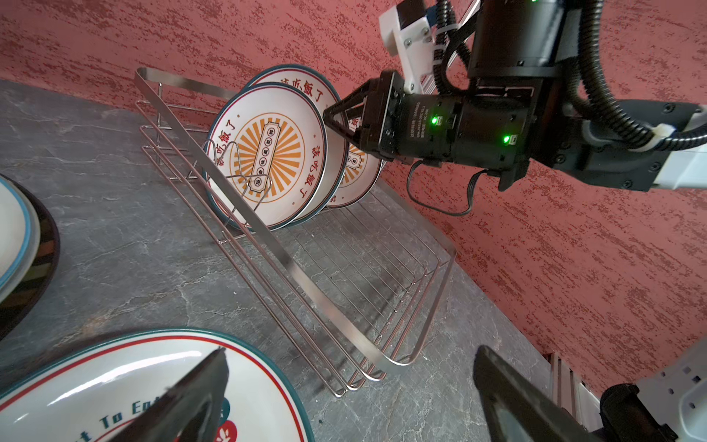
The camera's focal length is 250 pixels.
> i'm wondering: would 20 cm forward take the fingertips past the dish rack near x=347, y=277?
no
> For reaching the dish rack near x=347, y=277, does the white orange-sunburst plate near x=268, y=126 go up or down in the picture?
down
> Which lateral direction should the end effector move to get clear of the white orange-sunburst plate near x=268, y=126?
right
